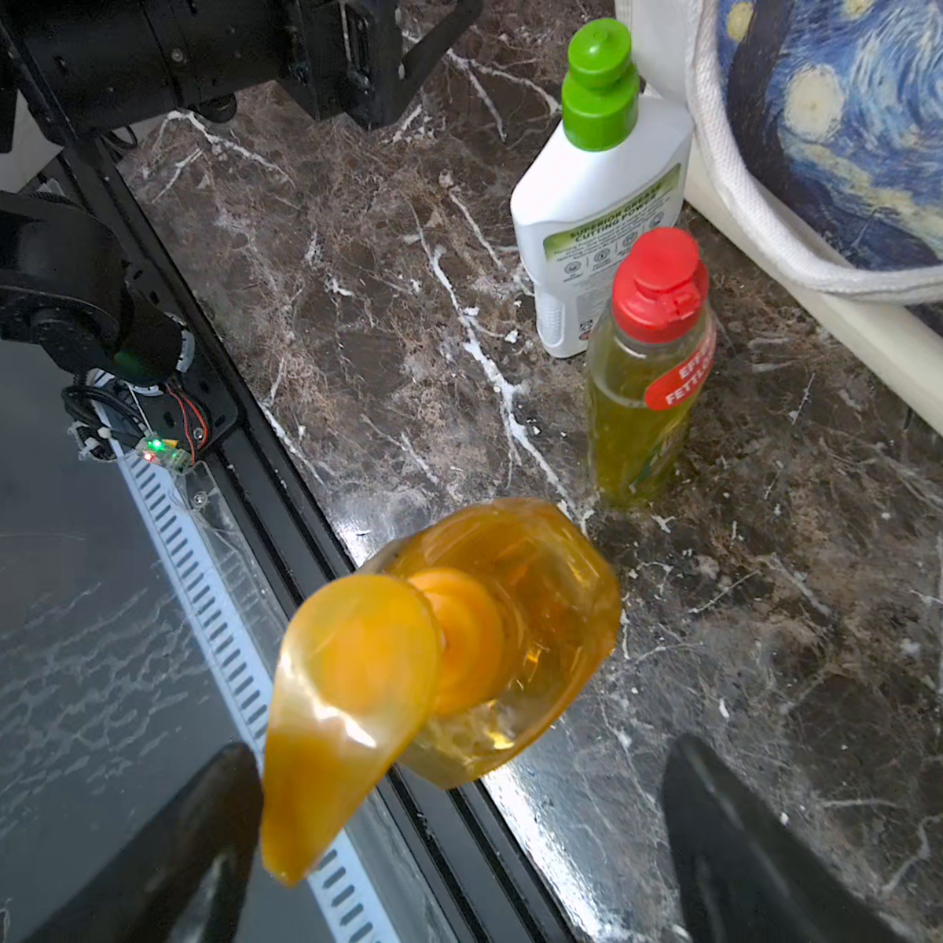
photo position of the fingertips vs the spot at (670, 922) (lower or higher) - higher
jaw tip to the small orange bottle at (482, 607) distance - 0.043 m
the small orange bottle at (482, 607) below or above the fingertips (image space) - above
